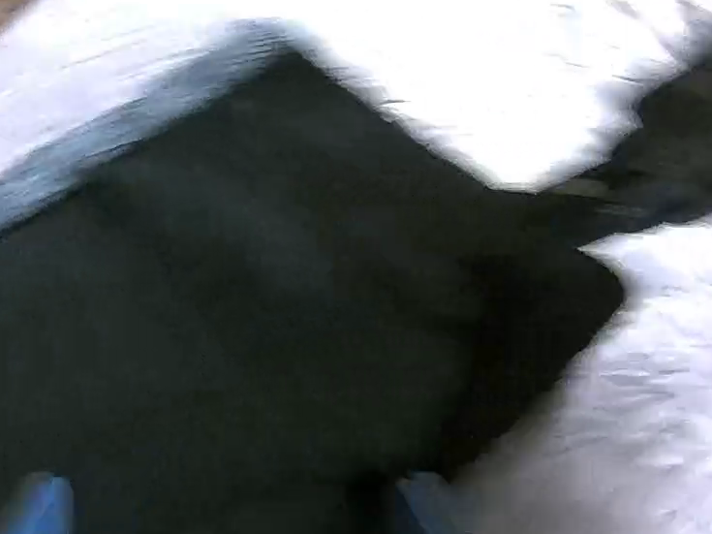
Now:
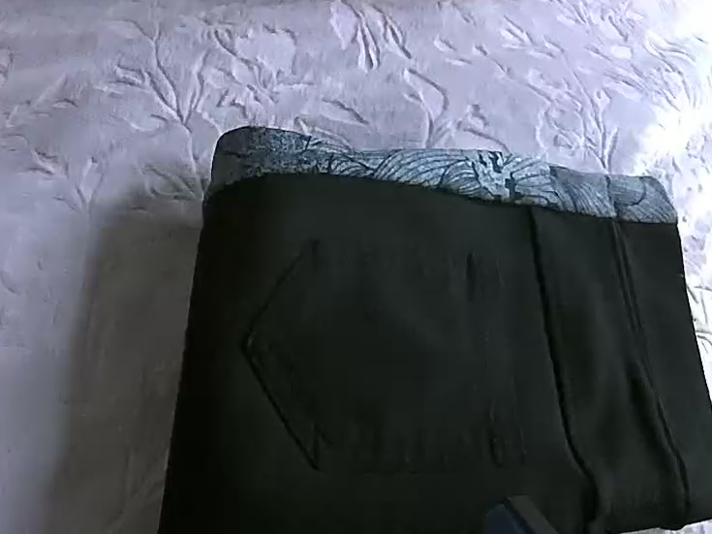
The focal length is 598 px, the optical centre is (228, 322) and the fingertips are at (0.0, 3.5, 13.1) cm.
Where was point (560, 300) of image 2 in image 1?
[186, 246]
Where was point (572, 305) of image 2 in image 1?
[202, 241]
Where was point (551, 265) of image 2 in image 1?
[154, 215]
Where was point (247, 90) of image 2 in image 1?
out of view
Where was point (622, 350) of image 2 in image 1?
[313, 230]
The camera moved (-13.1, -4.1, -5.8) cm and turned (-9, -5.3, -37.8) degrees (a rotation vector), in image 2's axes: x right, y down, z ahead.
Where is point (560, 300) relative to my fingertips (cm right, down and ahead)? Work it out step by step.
Same point in image 1: (186, 246)
Lens distortion: too large to triangulate
Estimated depth ≈ 24.7 cm
Right of the camera ≈ 15.4 cm
Down from the camera ≈ -1.0 cm
From the fingertips = (right, down, depth) − fingertips = (15.4, -1.0, 24.7) − (0.0, 3.5, 13.1) = (15.4, -4.5, 11.6) cm
If I closed now, would that point be between the fingertips? no
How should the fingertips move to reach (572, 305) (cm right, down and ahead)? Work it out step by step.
Same point in image 1: (202, 241)
Lens distortion: too large to triangulate
Estimated depth ≈ 24.6 cm
Right of the camera ≈ 16.0 cm
Down from the camera ≈ -0.8 cm
From the fingertips = (right, down, depth) − fingertips = (16.0, -0.8, 24.6) − (0.0, 3.5, 13.1) = (16.0, -4.3, 11.5) cm
If I closed now, would that point be between the fingertips? no
